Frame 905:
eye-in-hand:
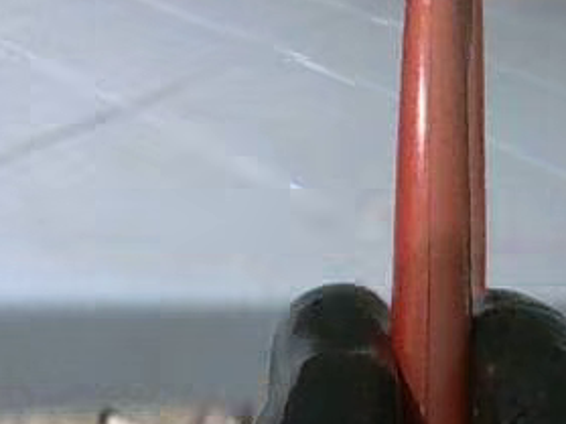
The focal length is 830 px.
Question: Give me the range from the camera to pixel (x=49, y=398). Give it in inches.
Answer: about 8.3 in

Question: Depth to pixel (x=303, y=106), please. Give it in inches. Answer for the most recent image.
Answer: about 14.0 in

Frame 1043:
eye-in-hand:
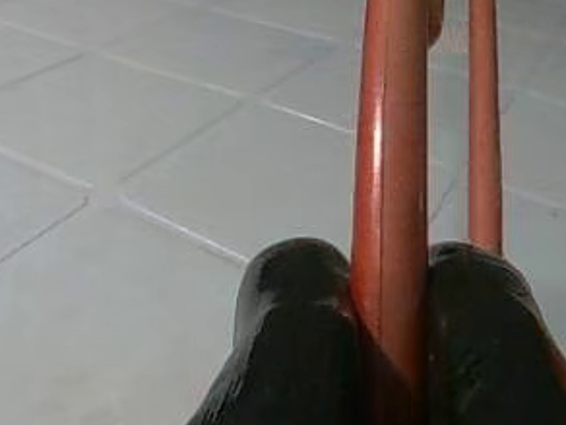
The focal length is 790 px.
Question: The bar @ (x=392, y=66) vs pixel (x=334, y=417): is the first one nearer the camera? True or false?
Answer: false

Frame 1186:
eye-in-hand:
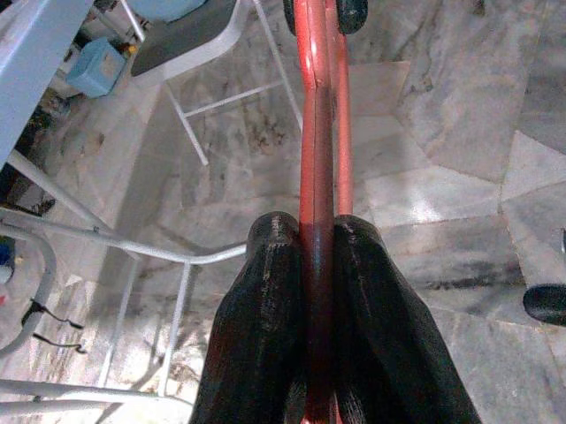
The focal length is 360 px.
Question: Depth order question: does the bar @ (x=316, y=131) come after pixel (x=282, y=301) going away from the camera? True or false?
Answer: true

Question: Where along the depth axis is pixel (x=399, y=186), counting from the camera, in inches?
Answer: about 36.4 in

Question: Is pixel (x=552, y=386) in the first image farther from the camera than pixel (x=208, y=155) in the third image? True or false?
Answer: false

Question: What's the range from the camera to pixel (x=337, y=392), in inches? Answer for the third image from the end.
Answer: about 2.8 in

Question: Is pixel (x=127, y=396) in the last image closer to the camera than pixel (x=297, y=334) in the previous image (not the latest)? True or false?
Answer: false

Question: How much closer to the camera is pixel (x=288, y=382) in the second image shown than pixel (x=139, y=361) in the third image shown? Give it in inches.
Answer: 38.2 in

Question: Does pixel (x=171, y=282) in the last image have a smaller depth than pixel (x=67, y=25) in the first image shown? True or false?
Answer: false

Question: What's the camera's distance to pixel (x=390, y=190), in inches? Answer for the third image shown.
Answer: about 36.6 in

